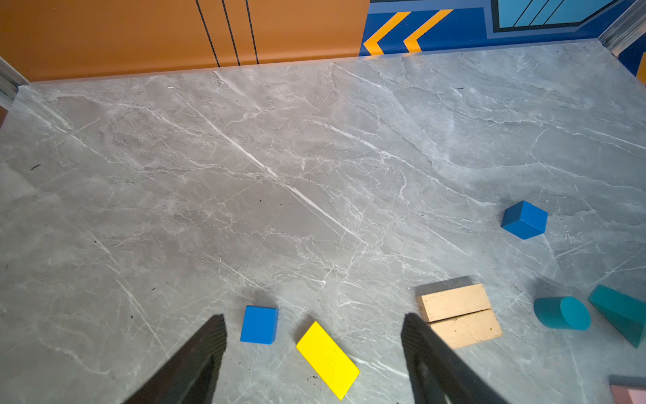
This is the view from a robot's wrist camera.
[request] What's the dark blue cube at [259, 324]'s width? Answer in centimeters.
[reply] 3.3 centimeters
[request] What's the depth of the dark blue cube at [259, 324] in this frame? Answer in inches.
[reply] 8.6 inches
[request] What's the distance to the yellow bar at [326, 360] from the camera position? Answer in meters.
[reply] 0.222 meters
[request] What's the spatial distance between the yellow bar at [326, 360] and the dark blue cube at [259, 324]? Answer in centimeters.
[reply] 7.4 centimeters
